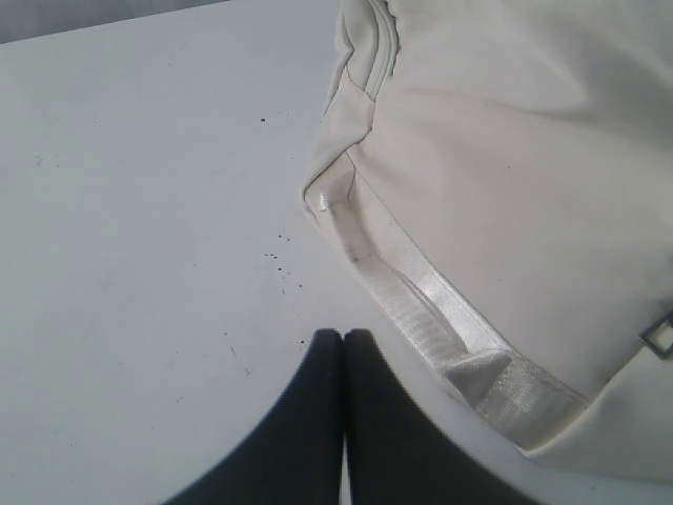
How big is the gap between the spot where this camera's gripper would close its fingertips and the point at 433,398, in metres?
0.125

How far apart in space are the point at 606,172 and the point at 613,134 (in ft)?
0.049

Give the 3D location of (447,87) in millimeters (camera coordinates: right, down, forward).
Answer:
(53, -67, 245)

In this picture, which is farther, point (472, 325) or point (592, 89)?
point (472, 325)

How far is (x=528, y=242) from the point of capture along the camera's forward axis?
212 millimetres

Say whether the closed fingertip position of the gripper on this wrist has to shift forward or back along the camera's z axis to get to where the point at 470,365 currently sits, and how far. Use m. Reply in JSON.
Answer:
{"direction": "forward", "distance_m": 0.088}

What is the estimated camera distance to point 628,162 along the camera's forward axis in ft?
0.620

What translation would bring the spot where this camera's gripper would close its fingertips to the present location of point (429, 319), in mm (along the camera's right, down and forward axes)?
(40, 8, 107)

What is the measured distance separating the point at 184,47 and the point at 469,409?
49.4 cm

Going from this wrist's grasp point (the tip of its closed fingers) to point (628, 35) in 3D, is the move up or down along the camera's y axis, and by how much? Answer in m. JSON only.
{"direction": "up", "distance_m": 0.084}

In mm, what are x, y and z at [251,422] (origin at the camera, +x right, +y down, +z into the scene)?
(-37, 87, 234)

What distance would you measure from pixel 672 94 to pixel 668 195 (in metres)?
0.046

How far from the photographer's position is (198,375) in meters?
0.256

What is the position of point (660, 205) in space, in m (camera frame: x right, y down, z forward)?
(0.114, -0.008, 0.182)

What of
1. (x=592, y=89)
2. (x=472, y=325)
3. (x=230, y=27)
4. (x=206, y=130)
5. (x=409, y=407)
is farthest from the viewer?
(x=230, y=27)

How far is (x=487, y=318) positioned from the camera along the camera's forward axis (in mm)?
215

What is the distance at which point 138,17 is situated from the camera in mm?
681

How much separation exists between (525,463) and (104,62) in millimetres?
567

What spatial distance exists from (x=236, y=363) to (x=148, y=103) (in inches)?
12.48

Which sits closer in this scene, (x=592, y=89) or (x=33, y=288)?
(x=592, y=89)

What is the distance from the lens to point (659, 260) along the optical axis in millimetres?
180

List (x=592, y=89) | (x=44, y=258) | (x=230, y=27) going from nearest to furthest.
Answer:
(x=592, y=89) < (x=44, y=258) < (x=230, y=27)

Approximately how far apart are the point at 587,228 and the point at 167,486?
0.198 metres

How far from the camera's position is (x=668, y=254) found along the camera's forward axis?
0.179m

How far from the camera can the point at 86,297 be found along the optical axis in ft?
1.014

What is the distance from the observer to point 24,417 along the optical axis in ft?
0.834

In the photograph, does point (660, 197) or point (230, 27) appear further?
point (230, 27)
